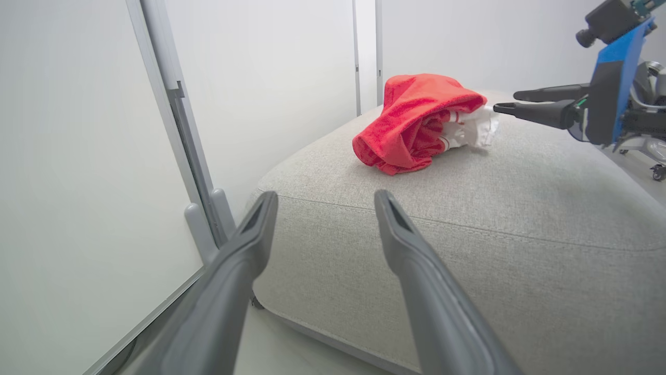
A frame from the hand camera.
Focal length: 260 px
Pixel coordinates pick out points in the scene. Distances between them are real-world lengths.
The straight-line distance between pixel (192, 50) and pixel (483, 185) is 61.5 cm.
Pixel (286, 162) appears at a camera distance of 46.8 cm.
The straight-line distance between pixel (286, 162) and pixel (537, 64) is 115.8 cm.
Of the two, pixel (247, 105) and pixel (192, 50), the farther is pixel (247, 105).
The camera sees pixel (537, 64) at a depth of 101.1 cm.
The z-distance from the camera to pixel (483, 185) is 28.9 cm.
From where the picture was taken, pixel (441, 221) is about 27.1 cm away.
